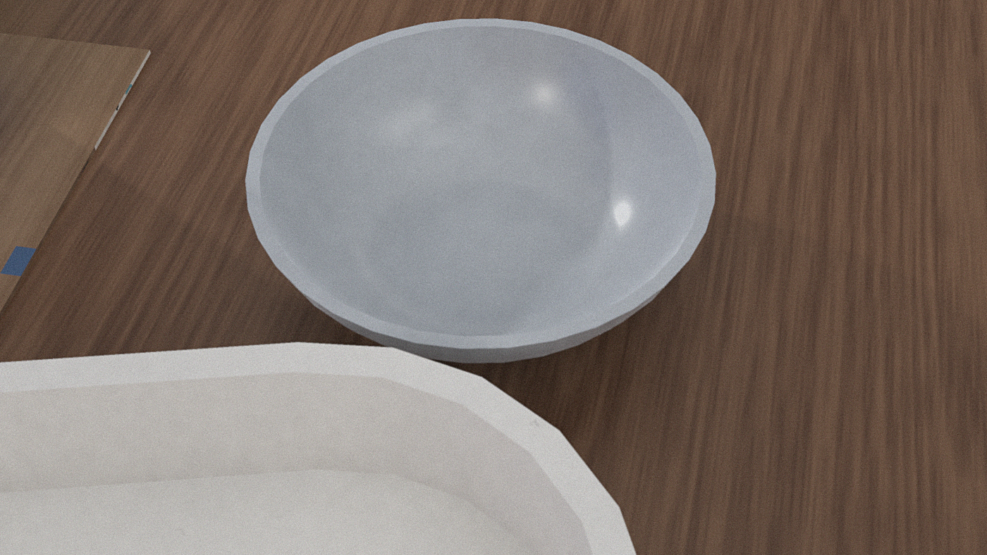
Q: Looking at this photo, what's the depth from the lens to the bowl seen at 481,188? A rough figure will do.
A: 29 centimetres
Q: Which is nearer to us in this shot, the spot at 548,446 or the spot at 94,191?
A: the spot at 548,446
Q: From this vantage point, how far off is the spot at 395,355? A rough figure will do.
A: 21 centimetres
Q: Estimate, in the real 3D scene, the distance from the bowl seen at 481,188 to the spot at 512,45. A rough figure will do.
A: 4 centimetres
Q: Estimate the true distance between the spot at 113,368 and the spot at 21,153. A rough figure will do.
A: 11 centimetres
